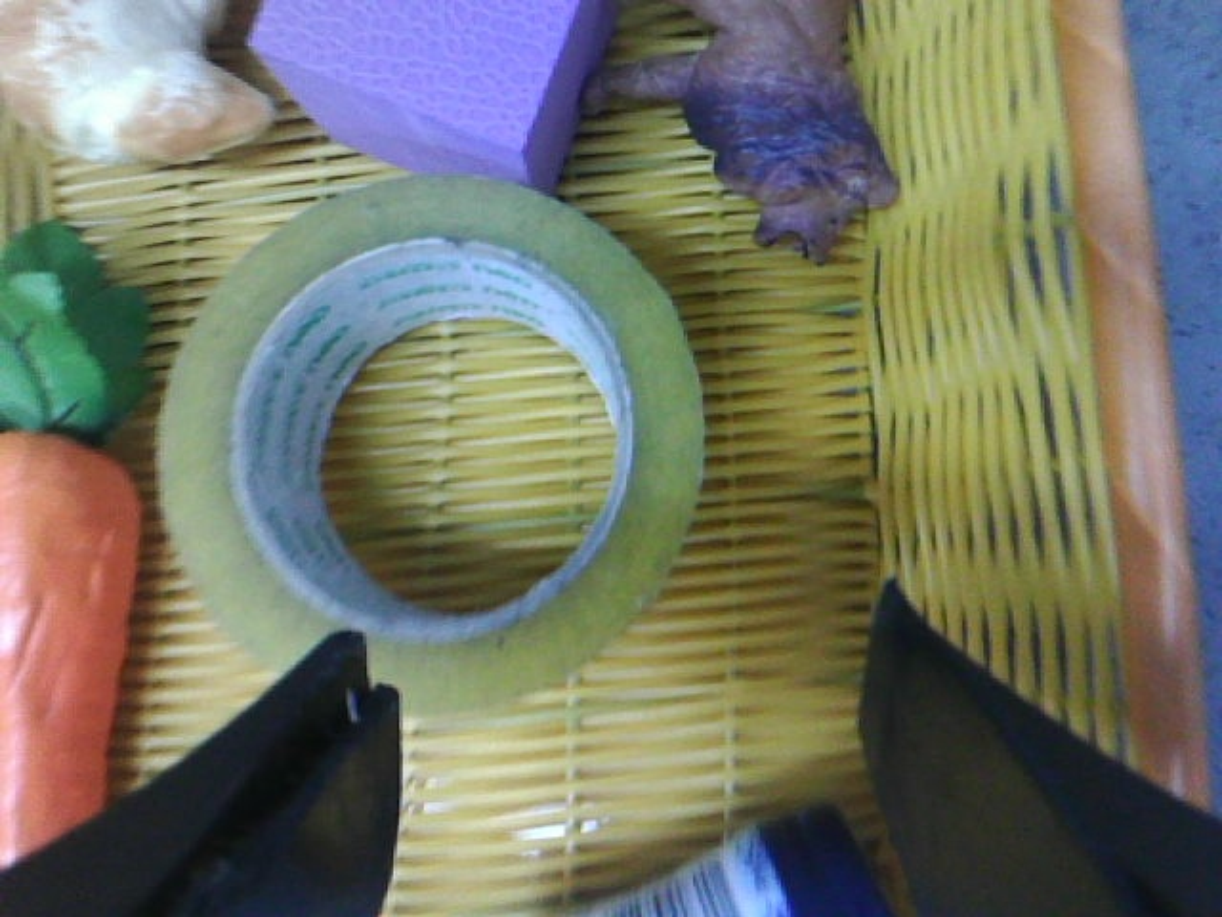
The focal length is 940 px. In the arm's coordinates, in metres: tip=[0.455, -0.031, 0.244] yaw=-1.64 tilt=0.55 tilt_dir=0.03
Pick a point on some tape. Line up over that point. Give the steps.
Tape: pixel (430, 444)
Spot straight below the gripper: (658, 656)
Gap right in the image: about -0.058 m
Gap up in the image: about 0.055 m
Image right, in the arm's axes = (cos(yaw), sin(yaw)) = (cos(-1.64), sin(-1.64)) = (-0.069, -0.998)
Image up, in the arm's axes = (-sin(yaw), cos(yaw)) = (0.998, -0.069)
Move = gap right * image right + gap up * image up = -0.058 * (-0.069, -0.998) + 0.055 * (0.998, -0.069) = (0.059, 0.054) m
New position = tip + move = (0.455, -0.031) + (0.059, 0.054) = (0.514, 0.023) m
Distance to move = sqrt(0.059^2 + 0.054^2) = 0.080 m
Lined up before the move (within 0.02 m)? 0.080 >= 0.02, so no
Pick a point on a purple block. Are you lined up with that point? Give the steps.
Purple block: pixel (430, 77)
Spot straight below the gripper: (658, 656)
Gap right in the image: about -0.040 m
Gap up in the image: about 0.119 m
Image right, in the arm's axes = (cos(yaw), sin(yaw)) = (cos(-1.64), sin(-1.64)) = (-0.069, -0.998)
Image up, in the arm's axes = (-sin(yaw), cos(yaw)) = (0.998, -0.069)
Move = gap right * image right + gap up * image up = -0.040 * (-0.069, -0.998) + 0.119 * (0.998, -0.069) = (0.122, 0.032) m
New position = tip + move = (0.455, -0.031) + (0.122, 0.032) = (0.577, 0.001) m
Distance to move = sqrt(0.122^2 + 0.032^2) = 0.126 m
Lined up (within 0.02 m)? 0.126 >= 0.02, so no
